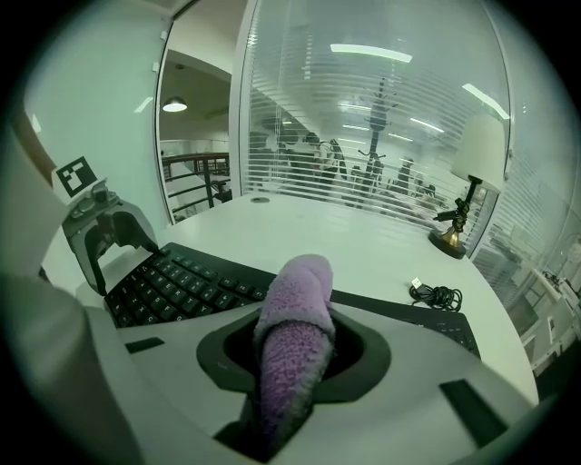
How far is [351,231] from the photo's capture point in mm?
309

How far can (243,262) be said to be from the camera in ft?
0.64

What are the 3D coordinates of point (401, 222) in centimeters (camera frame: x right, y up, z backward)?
(37.7, 4.0, -39.9)

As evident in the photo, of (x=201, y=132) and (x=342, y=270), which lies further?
(x=201, y=132)

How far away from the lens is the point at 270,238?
0.843 feet

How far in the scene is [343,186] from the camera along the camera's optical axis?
17.66 inches

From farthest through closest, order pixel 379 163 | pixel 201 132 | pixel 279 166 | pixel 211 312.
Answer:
1. pixel 201 132
2. pixel 279 166
3. pixel 379 163
4. pixel 211 312

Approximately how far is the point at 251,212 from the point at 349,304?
31.6 centimetres

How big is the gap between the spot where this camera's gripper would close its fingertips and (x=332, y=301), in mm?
50

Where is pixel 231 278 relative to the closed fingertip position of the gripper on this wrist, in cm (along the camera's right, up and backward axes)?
(-5.9, 0.5, -3.0)

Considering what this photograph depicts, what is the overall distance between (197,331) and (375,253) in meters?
0.28

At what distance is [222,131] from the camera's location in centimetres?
270.5

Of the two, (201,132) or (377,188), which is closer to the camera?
(377,188)

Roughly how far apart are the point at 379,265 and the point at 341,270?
7.6cm

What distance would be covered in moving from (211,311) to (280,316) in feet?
0.28

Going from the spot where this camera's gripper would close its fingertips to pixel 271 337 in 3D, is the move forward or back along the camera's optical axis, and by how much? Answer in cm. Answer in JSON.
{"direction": "back", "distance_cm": 5.1}

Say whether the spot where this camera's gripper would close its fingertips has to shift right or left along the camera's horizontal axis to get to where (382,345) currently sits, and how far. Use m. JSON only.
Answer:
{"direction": "right", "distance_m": 0.044}

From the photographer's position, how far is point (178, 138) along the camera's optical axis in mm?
2081

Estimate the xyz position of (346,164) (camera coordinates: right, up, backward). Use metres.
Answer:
(0.183, 0.232, -0.418)

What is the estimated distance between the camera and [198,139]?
2.46 metres

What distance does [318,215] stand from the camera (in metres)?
0.38

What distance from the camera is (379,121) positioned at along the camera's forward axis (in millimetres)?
317

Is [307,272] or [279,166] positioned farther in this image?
[279,166]

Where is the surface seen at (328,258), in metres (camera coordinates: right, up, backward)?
(0.059, -0.041, -0.219)

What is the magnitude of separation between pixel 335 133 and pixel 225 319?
53.0 centimetres

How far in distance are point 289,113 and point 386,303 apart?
0.59 m

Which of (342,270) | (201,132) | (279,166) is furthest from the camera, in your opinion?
(201,132)
